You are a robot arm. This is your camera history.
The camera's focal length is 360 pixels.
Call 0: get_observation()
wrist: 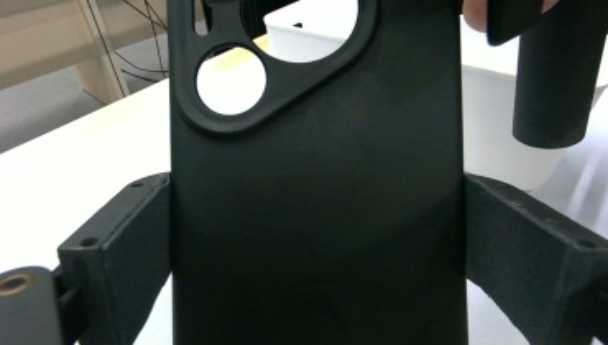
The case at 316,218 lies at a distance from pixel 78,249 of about 48 mm.
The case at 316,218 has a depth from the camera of 83 mm.
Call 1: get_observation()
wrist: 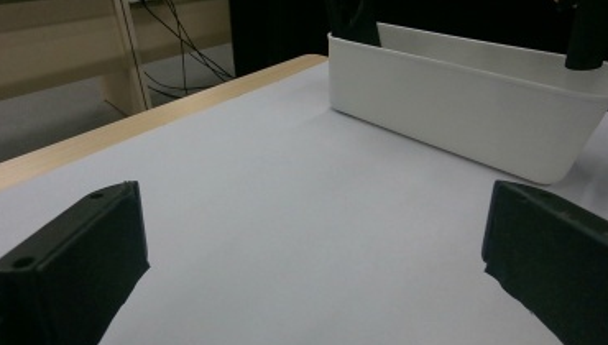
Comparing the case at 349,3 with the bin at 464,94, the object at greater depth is the case.
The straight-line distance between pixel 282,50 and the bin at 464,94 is 1273 mm.
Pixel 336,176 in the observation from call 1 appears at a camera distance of 352 mm.
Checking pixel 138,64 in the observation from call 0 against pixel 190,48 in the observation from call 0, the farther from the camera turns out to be pixel 138,64 in the observation from call 0.
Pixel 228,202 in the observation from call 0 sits 83 mm from the camera.
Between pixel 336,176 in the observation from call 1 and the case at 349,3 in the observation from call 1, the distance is 215 mm.
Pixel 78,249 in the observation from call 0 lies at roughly 61 mm from the camera.
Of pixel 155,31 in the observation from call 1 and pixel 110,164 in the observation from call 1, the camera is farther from pixel 155,31 in the observation from call 1.
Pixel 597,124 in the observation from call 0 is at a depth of 359 mm.
